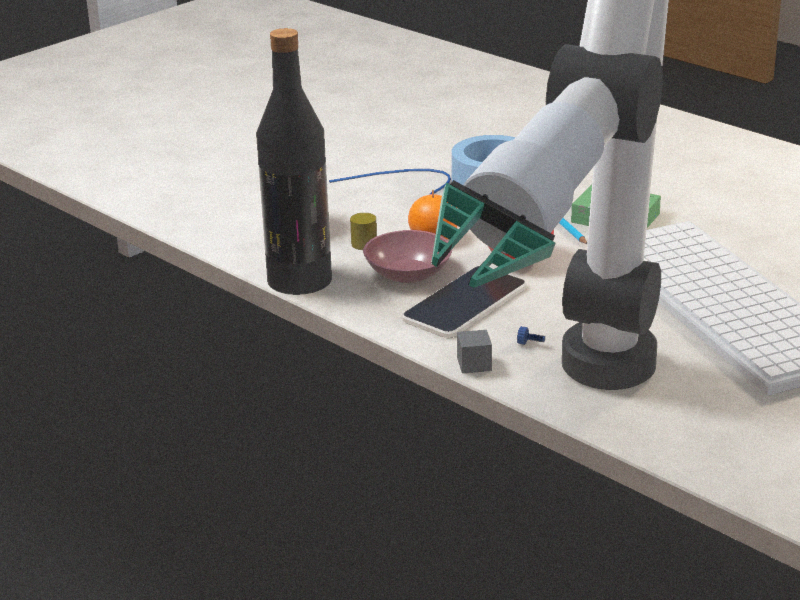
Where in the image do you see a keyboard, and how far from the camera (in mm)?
(728, 305), 1702 mm

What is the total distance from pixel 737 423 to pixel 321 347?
63.56 inches

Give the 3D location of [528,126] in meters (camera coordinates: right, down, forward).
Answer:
(0.105, -0.141, 1.265)

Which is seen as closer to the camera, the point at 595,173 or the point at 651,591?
the point at 595,173

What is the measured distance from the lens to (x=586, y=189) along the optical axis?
1950mm

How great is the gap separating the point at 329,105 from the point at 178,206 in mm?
381

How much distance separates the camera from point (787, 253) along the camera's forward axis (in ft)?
6.045

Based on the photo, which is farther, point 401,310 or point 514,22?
point 514,22

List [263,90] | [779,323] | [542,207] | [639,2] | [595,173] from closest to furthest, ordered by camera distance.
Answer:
1. [542,207]
2. [639,2]
3. [595,173]
4. [779,323]
5. [263,90]

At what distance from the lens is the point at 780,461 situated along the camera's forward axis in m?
1.472

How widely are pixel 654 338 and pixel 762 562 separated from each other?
0.970 meters

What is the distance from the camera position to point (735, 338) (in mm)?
1640

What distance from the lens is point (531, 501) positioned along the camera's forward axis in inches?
102.68

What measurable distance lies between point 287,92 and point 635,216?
414 millimetres

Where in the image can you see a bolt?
(526, 336)

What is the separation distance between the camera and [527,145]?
48.09 inches

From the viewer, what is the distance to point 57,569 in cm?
248.2

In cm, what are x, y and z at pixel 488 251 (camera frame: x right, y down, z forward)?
(10.6, -5.8, 186.7)

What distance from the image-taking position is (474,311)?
172.3 centimetres
